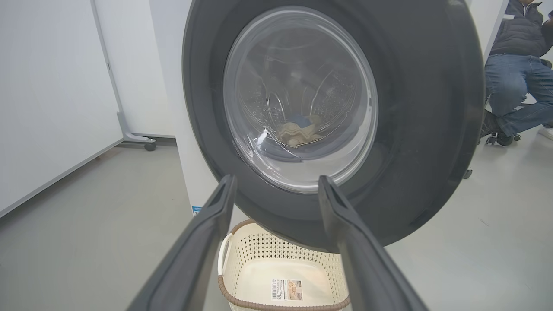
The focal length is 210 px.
How far back from the lens is point (94, 273)? Reply in plain English.

Point (94, 273) appears at a camera distance of 559 mm.

Is point (142, 153) more distant from the camera than 500 mm?

yes

Pick the nearer of point (459, 56) and point (352, 247). Reply in plain English.

From the camera's viewpoint, the closer of point (459, 56) and point (352, 247) is point (352, 247).

Find the depth of point (213, 125). Reply in plain English.

Point (213, 125) is at a depth of 448 mm.

I need to know which of point (388, 125) and point (243, 255) is farther from the camera. Reply in plain English.

Out of point (388, 125) and point (243, 255), the one further from the camera is point (243, 255).

